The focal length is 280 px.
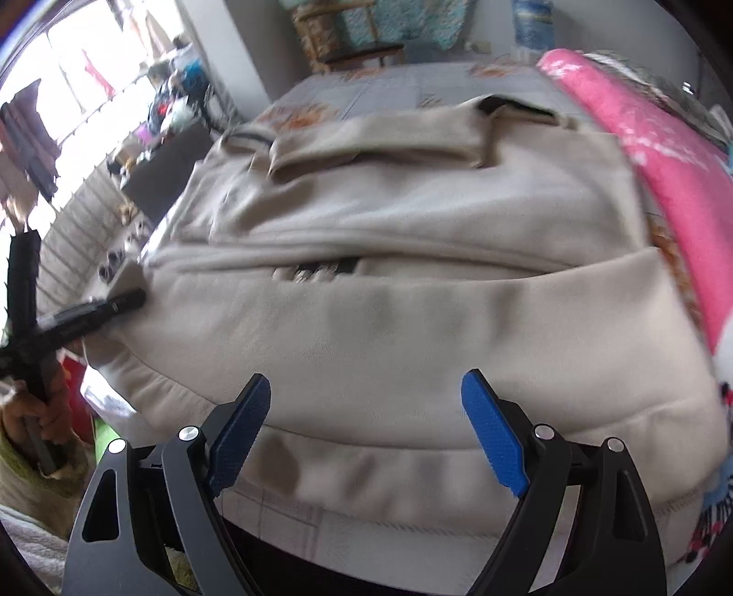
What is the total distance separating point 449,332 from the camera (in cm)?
13.9

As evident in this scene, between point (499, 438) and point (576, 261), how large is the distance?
0.114 m

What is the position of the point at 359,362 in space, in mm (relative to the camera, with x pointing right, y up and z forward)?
(-2, -30, 142)

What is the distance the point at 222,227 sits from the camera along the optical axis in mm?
215

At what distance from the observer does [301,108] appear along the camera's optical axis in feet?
1.320

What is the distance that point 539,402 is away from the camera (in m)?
0.106

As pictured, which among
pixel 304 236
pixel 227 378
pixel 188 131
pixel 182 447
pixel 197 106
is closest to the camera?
pixel 182 447

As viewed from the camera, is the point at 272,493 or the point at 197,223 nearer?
the point at 272,493

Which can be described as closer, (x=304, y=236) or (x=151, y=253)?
(x=304, y=236)

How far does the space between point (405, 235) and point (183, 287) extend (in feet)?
0.622

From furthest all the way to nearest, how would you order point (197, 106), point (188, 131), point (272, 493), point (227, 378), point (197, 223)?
point (197, 106) > point (188, 131) > point (197, 223) > point (227, 378) > point (272, 493)

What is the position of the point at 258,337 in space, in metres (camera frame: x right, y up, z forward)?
(-0.063, -0.021, 0.163)

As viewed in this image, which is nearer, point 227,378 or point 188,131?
point 227,378

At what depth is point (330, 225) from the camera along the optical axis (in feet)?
0.595

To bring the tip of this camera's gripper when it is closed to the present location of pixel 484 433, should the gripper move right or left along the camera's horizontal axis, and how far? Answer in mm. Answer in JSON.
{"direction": "right", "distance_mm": 42}

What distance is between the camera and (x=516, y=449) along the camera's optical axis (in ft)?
0.208

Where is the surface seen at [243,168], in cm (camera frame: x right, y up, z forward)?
(-13.1, 14.9, 26.6)

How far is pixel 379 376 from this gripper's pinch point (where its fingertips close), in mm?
10

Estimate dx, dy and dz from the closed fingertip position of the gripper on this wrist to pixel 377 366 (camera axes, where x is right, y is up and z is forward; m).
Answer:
(0.006, 0.005, 0.010)

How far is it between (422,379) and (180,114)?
1715 mm

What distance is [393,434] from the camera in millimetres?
117

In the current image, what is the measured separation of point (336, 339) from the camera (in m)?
0.150

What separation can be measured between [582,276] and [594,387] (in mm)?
61

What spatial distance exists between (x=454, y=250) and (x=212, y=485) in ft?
0.507

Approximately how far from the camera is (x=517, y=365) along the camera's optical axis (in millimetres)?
120

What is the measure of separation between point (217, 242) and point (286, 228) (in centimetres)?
7.5

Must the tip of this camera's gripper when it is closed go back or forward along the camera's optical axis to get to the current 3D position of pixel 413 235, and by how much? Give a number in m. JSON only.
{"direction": "forward", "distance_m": 0.030}
